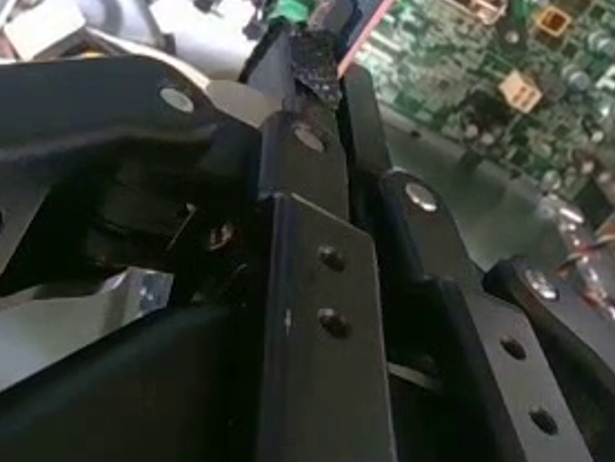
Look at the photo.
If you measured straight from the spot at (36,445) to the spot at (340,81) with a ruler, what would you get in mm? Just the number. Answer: 98
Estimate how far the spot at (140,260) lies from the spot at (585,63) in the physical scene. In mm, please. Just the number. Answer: 278
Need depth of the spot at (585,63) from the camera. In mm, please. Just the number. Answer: 345
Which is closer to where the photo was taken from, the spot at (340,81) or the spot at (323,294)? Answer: spot at (323,294)
